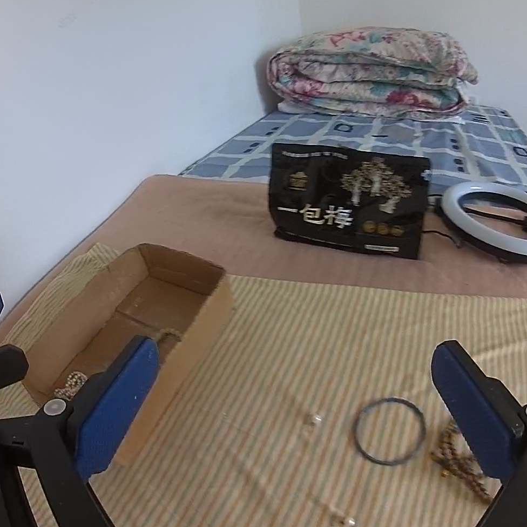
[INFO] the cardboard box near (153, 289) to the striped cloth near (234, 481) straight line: 0.29 m.
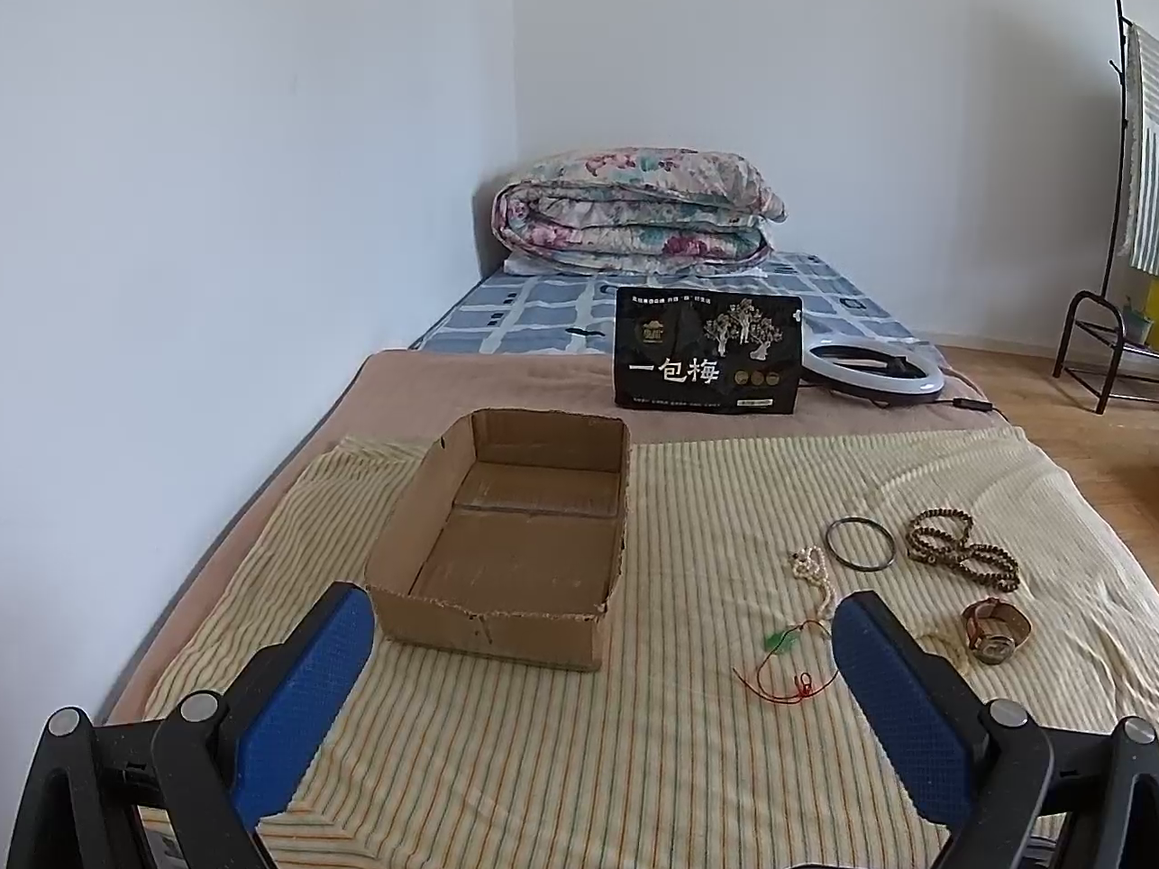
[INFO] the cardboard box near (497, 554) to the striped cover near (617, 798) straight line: 0.23 m.
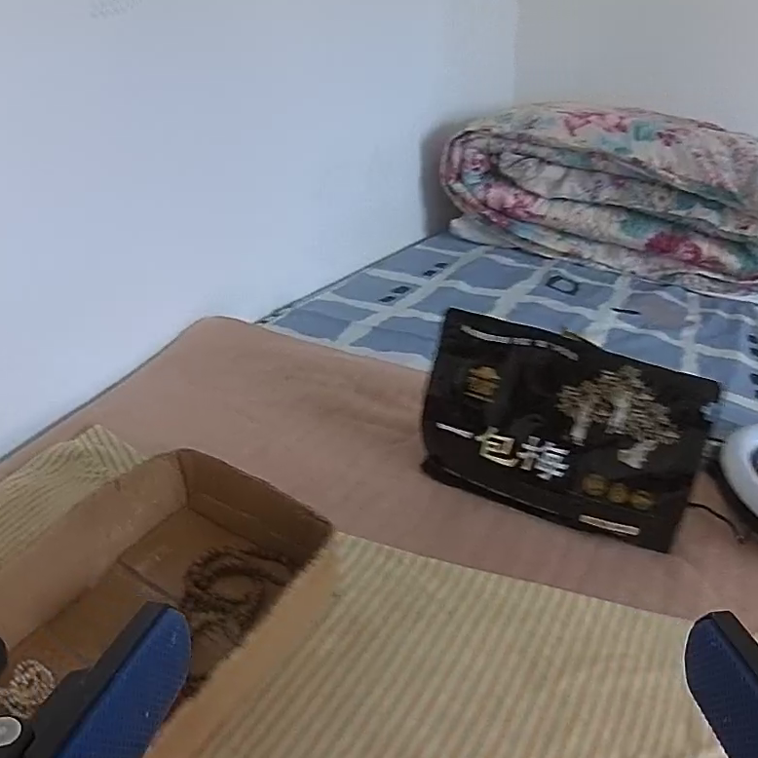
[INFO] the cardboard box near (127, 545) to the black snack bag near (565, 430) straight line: 0.36 m.
